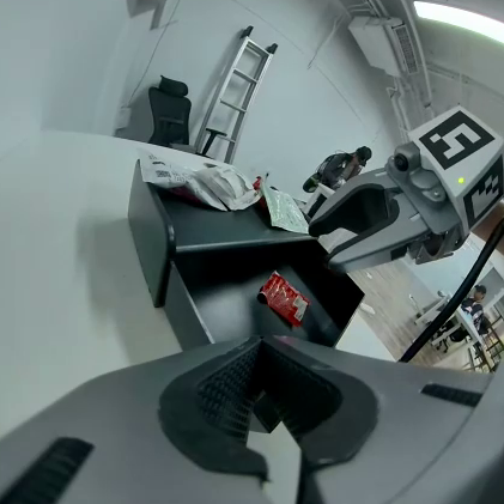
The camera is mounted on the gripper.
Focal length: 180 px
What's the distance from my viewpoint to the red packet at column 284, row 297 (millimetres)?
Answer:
229mm.
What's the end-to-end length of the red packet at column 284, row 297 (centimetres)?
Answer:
6.5cm.
